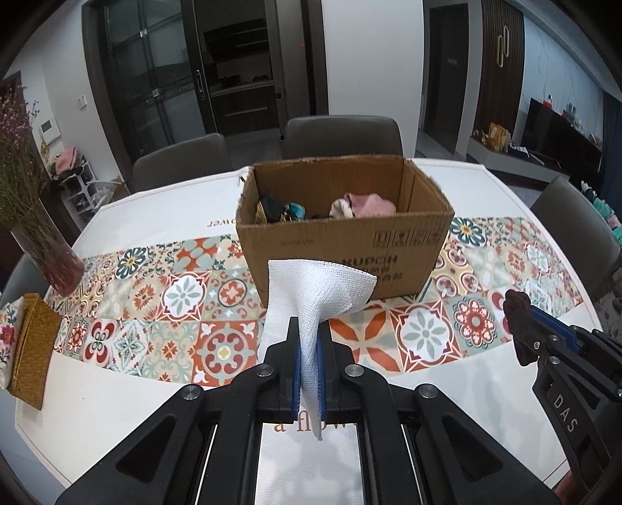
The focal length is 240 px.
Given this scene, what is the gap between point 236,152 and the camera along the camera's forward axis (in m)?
2.61

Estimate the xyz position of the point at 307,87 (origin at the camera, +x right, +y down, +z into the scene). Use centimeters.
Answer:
(-0.4, -111.9, 121.8)

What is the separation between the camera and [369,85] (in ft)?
3.55

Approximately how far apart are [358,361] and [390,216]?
17.9cm

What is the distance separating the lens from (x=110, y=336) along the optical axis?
31.1 centimetres

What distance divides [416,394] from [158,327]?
1.275ft

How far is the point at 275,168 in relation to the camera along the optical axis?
1.058 feet

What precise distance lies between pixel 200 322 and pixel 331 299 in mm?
293

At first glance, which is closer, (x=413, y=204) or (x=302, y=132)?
(x=413, y=204)

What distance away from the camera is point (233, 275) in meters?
0.39

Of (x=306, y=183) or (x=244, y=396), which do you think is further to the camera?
(x=306, y=183)

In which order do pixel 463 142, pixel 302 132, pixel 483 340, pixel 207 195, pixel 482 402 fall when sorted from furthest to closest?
pixel 463 142 → pixel 302 132 → pixel 207 195 → pixel 483 340 → pixel 482 402

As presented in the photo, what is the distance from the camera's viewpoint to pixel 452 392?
232mm

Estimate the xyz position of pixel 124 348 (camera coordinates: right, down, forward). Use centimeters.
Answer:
(-30.9, 14.1, 29.8)

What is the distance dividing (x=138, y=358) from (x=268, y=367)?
1.147 feet

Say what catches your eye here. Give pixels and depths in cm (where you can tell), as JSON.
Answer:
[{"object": "white mesh cloth", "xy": [315, 295]}, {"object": "patterned runner", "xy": [175, 295], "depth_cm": 36.6}, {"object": "open cardboard box", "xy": [342, 249], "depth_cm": 24.7}, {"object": "woven mat", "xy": [31, 350]}]

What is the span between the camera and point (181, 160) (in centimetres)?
64.7

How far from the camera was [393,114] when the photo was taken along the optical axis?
122.0 cm
